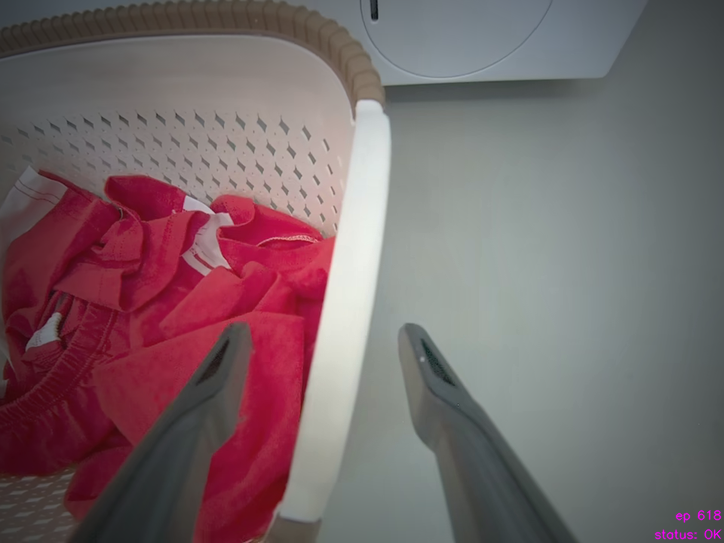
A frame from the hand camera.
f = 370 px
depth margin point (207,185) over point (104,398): 3 cm
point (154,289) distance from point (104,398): 6 cm
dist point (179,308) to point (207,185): 7 cm
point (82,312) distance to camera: 19 cm
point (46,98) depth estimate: 17 cm
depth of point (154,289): 20 cm
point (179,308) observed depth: 18 cm
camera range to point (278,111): 16 cm
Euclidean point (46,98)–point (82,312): 11 cm
